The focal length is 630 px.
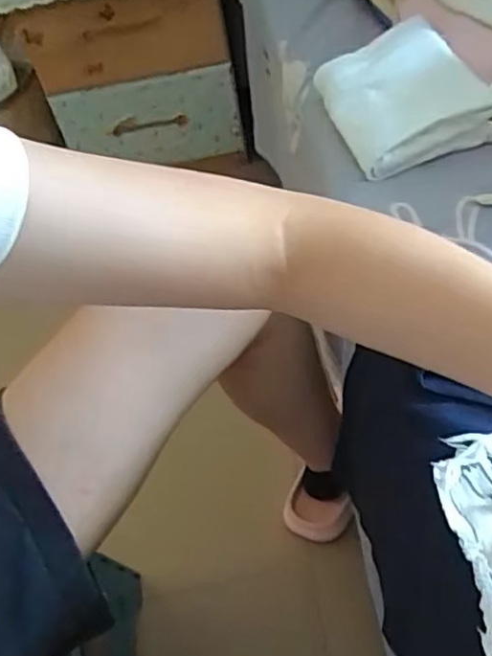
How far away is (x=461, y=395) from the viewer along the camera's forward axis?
379 mm

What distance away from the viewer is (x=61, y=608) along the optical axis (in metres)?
0.47

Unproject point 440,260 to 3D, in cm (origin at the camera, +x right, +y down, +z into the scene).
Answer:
(8.7, -2.9, 28.2)

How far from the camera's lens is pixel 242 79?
1171mm

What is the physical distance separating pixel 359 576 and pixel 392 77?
1.792 feet

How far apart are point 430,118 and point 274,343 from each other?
222 mm

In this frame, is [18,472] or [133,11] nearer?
[18,472]

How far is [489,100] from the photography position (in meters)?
0.52

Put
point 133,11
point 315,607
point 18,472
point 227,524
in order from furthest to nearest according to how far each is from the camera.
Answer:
point 133,11, point 227,524, point 315,607, point 18,472

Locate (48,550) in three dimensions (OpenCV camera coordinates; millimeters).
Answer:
(-148, 168, 469)

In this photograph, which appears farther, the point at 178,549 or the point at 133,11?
the point at 133,11

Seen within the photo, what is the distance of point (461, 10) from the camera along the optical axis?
0.62m

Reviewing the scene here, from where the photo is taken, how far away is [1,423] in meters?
0.50

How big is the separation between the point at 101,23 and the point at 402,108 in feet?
2.40

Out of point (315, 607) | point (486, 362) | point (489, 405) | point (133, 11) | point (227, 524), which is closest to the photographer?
point (486, 362)

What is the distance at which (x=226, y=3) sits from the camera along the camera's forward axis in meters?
1.07

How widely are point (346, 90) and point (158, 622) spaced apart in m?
0.64

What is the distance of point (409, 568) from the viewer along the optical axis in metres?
0.50

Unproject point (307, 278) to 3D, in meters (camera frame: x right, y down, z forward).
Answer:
(0.030, -0.022, 0.304)

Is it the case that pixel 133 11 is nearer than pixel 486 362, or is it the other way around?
pixel 486 362

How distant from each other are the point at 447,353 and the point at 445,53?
1.237ft

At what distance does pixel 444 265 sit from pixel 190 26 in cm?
97.2

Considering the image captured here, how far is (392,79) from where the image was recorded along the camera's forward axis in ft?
1.89
